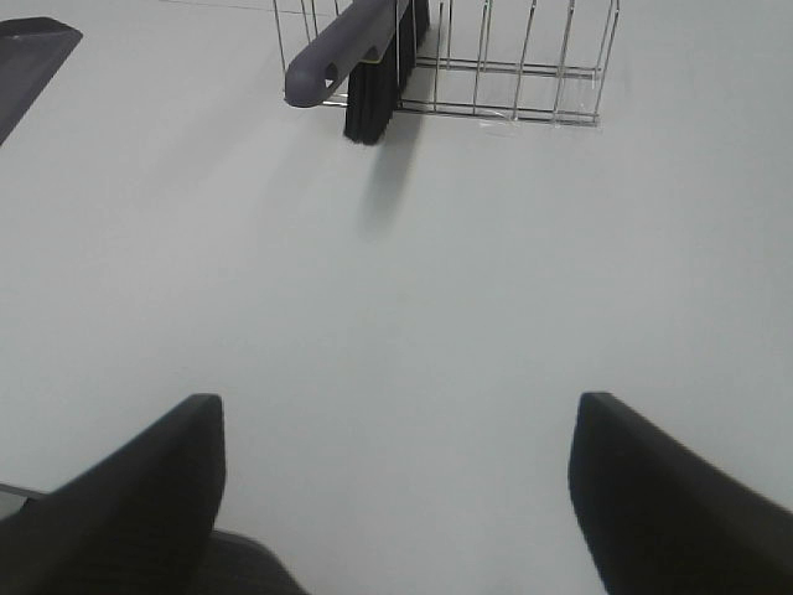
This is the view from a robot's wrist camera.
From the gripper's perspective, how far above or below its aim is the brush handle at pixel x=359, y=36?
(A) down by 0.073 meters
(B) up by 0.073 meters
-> B
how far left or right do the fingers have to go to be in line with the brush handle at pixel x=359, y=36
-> left by 0.018 meters
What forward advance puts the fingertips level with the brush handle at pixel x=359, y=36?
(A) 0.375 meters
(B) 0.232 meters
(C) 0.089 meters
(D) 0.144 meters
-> A
